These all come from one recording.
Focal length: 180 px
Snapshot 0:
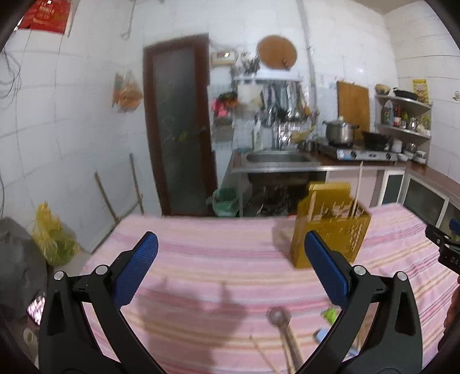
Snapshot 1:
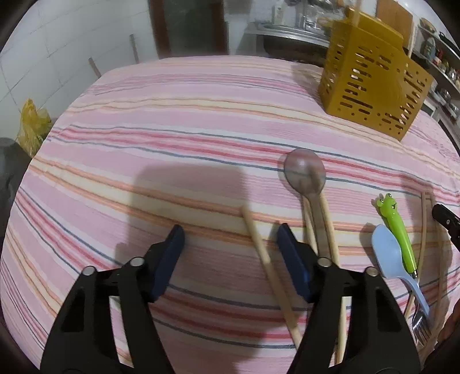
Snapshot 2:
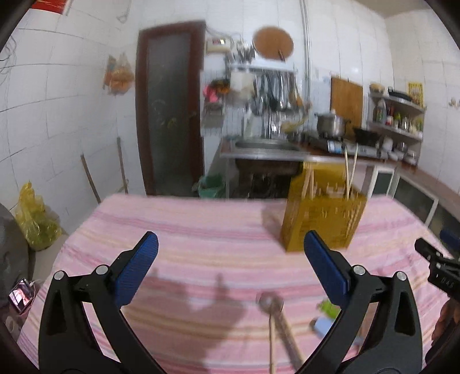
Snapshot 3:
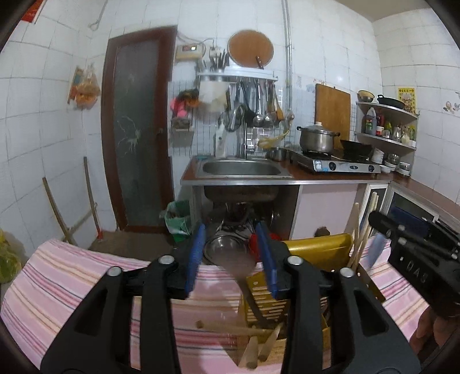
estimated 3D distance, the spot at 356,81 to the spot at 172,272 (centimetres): 208.2
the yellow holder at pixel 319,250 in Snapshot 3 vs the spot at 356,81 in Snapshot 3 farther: spot at 356,81 in Snapshot 3
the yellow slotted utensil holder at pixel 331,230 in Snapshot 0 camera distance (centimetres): 28.3
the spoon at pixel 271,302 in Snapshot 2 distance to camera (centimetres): 22.2
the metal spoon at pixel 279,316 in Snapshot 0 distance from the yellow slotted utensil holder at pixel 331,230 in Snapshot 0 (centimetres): 18.0
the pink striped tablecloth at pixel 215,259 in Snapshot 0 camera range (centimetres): 37.3
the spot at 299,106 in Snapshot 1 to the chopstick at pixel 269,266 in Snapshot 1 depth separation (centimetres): 9.4
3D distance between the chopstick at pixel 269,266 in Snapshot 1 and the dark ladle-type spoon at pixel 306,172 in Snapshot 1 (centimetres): 7.5
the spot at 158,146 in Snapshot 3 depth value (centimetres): 132.1
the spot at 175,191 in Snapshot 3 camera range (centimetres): 144.9
